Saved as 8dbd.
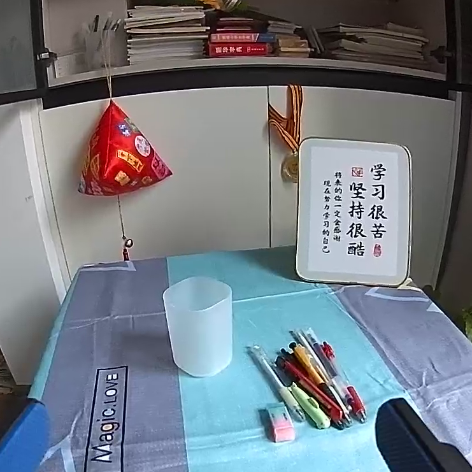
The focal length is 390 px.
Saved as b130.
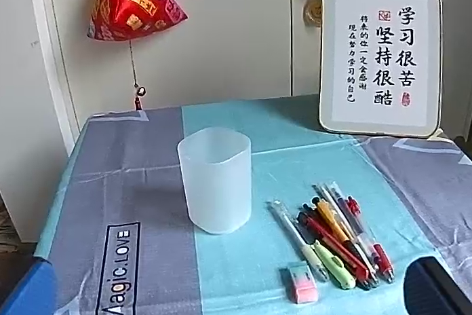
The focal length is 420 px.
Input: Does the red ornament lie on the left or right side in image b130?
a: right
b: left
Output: b
